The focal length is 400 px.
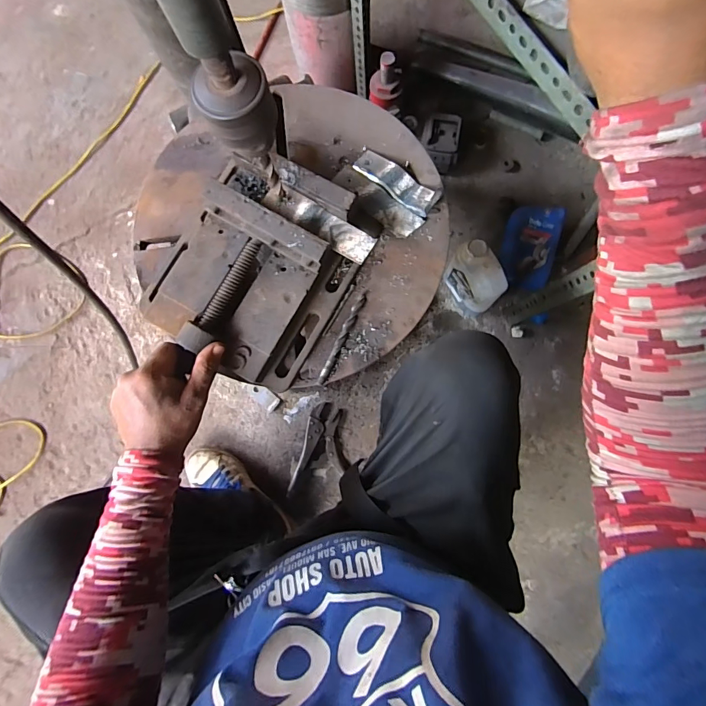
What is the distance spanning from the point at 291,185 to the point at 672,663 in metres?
0.457

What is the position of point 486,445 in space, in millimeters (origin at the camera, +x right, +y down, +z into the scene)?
(138, 95, 415)

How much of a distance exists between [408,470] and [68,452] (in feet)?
2.724

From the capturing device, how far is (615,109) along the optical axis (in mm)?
162

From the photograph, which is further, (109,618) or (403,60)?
(403,60)

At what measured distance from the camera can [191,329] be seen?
0.421 meters

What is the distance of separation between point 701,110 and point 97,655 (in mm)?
498

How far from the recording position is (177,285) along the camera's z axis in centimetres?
44.6

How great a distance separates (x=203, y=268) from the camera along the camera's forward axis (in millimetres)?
449

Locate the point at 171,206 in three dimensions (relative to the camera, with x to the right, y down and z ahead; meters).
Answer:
(-0.232, -0.189, 0.502)

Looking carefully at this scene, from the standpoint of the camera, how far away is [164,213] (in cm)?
50.0

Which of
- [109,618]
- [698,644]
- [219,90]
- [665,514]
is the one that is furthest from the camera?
[109,618]

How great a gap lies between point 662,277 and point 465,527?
0.336 metres

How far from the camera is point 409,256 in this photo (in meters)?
0.479

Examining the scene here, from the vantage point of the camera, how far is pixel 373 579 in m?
0.355

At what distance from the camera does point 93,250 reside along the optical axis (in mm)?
941

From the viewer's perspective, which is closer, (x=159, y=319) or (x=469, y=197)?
(x=159, y=319)

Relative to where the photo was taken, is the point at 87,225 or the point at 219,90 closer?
the point at 219,90

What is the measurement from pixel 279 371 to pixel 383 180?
0.867 feet

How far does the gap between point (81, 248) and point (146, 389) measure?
0.763 m

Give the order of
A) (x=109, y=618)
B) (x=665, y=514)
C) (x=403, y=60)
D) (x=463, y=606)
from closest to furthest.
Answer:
(x=665, y=514) < (x=463, y=606) < (x=109, y=618) < (x=403, y=60)

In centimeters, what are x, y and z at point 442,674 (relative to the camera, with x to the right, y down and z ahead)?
(5.0, 17.7, 23.0)

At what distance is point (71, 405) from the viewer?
0.911 m
